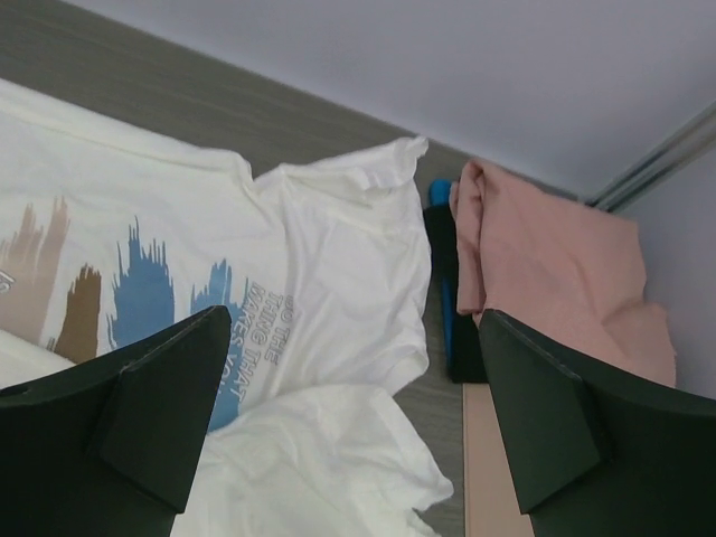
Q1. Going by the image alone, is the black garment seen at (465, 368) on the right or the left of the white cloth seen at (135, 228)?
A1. right

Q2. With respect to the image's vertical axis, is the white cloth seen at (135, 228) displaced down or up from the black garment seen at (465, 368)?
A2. up

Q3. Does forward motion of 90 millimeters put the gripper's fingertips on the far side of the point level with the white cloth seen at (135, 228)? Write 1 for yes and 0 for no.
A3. 0

